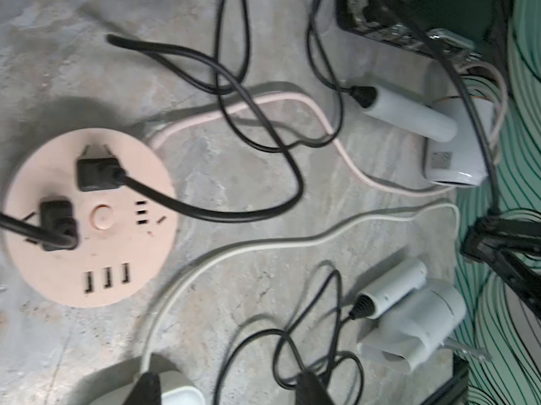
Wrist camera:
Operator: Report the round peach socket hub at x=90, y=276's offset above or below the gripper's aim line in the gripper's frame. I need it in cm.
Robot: 6.1 cm down
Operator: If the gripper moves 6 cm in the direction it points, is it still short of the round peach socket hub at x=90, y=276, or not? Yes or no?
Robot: yes
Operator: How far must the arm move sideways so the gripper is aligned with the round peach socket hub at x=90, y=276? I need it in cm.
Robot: 8.7 cm to the left
